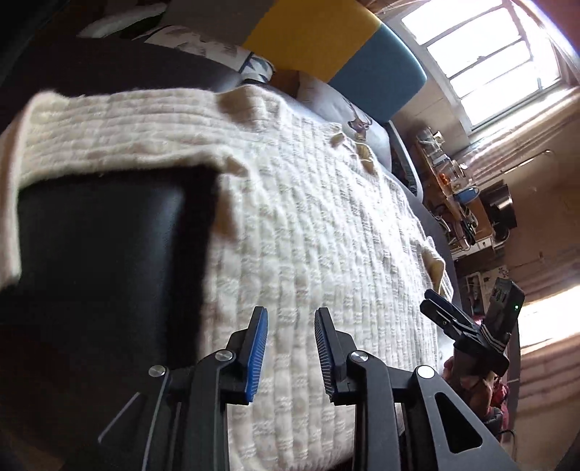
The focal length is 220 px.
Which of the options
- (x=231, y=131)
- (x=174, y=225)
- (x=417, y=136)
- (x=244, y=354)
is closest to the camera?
(x=244, y=354)

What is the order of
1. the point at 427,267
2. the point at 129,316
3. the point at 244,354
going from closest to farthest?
the point at 244,354 < the point at 129,316 < the point at 427,267

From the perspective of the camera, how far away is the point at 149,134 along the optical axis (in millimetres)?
143

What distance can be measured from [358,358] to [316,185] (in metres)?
0.225

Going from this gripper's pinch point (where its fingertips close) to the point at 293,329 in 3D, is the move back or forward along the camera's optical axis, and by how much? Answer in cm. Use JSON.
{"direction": "forward", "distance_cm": 4.7}

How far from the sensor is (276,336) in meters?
0.167

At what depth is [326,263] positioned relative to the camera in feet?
0.741

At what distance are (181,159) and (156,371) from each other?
0.159m

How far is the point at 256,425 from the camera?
130 millimetres

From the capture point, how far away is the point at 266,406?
0.142m

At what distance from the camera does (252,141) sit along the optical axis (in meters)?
0.221

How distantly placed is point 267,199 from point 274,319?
0.107 meters

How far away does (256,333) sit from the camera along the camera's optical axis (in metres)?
0.098

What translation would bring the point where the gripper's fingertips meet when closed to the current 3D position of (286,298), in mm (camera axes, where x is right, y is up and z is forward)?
(-2, -2, 51)

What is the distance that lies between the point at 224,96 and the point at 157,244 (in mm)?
201

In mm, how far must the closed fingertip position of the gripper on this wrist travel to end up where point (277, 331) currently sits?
48

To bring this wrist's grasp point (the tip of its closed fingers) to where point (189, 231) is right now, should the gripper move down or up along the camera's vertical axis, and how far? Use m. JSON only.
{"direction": "up", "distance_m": 0.052}

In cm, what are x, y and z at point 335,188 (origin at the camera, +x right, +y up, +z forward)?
(6.2, 8.9, 29.2)

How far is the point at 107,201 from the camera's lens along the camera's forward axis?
0.129 meters

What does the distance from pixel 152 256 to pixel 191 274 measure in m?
0.033

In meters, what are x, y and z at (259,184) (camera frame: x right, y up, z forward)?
(-0.028, 0.064, 0.200)

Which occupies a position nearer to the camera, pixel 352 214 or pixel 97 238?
pixel 97 238

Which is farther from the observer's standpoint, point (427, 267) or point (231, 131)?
point (427, 267)

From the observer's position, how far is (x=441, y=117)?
105.6 cm

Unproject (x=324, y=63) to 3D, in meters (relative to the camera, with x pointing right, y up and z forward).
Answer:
(0.136, 0.751, 0.636)

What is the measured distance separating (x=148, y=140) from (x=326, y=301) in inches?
8.59

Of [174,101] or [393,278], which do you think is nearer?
[174,101]
